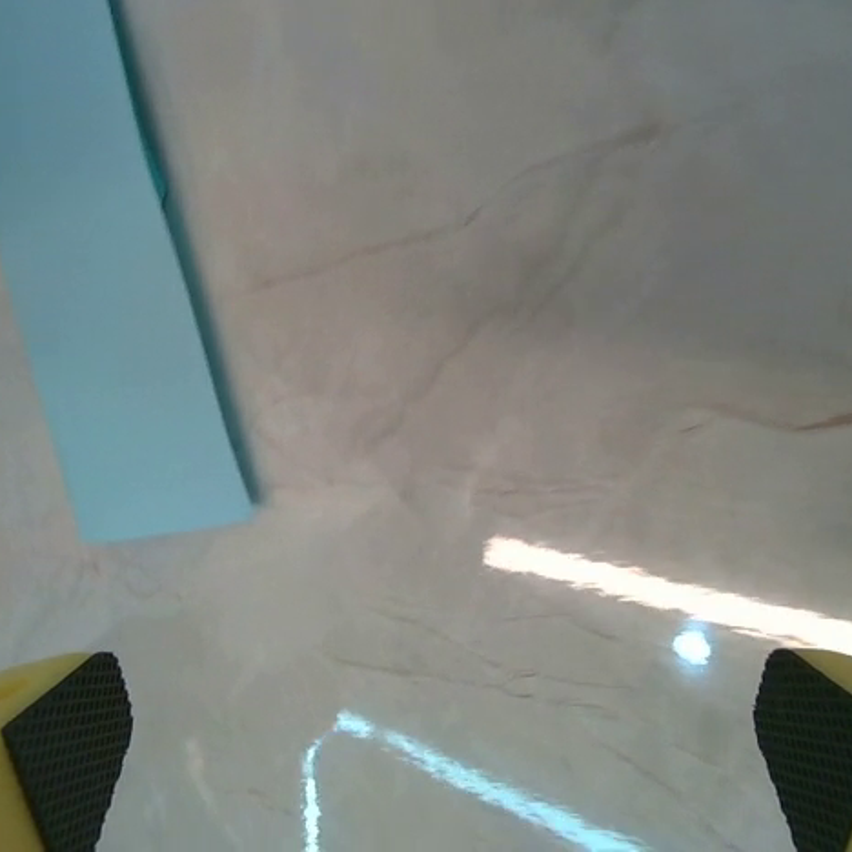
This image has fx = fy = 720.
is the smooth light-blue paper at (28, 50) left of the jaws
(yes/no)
Yes

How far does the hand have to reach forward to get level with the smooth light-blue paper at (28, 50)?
17.5 centimeters

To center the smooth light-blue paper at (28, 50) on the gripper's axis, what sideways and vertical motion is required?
Left by 12.5 centimeters, up by 7.8 centimeters

